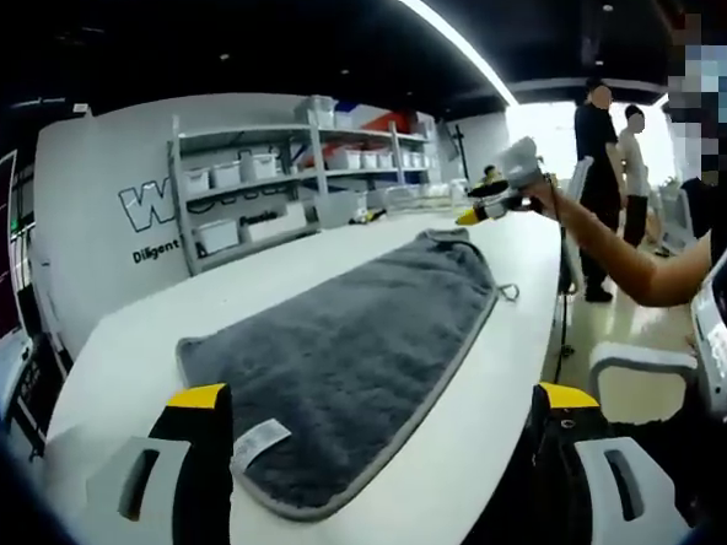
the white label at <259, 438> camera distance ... 0.162 m
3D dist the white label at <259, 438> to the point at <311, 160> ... 3.482 m
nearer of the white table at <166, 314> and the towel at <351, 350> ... The towel
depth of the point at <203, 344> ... 0.329 m
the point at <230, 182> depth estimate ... 2.105 m
